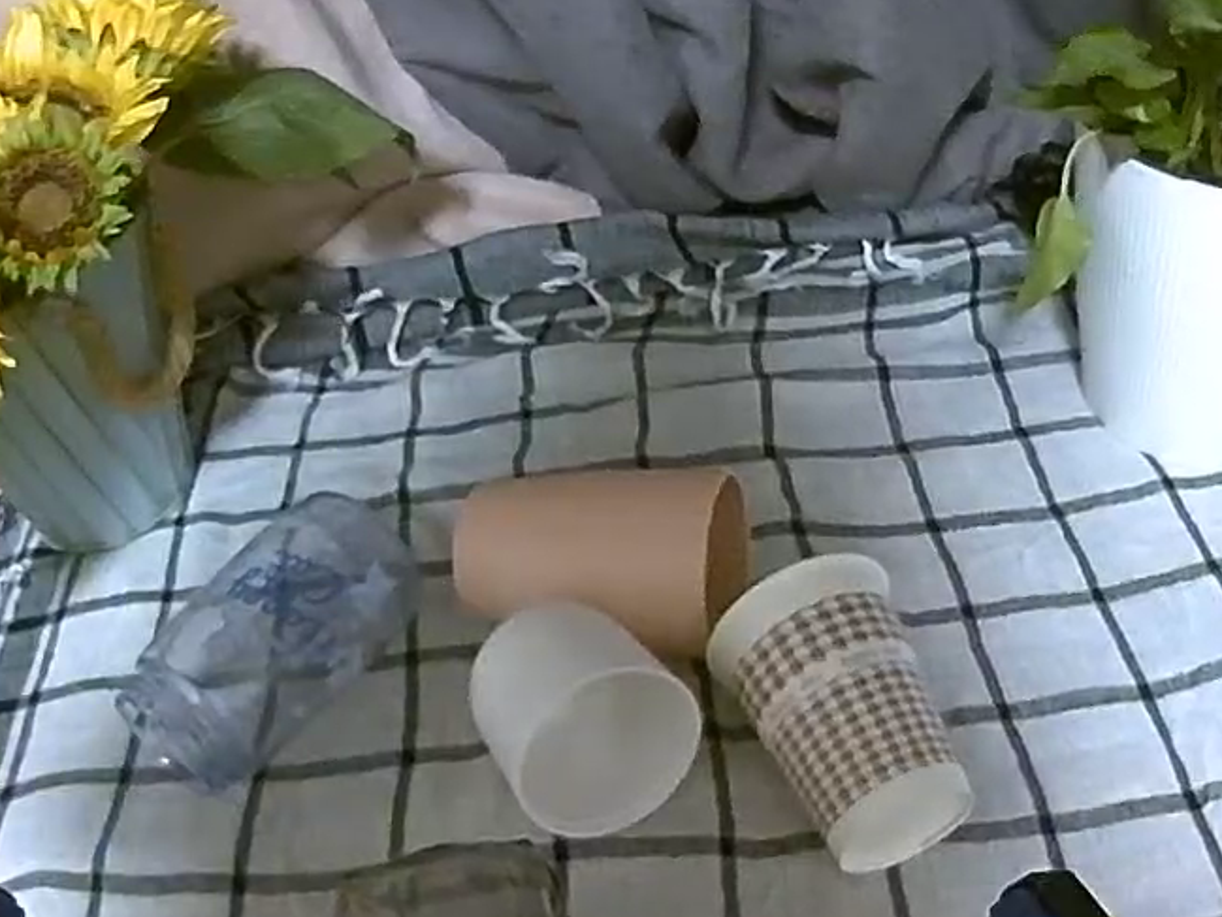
How far is the cup near (818, 656) from where the picture was taken in centimeters?

about 37.0 centimeters

So how far away from us is the white pot near (1204, 290) in this picture in centimeters?

about 40.9 centimeters

I'd like to know the width of the cup near (818, 656). Use centimeters.

about 5.6 centimeters

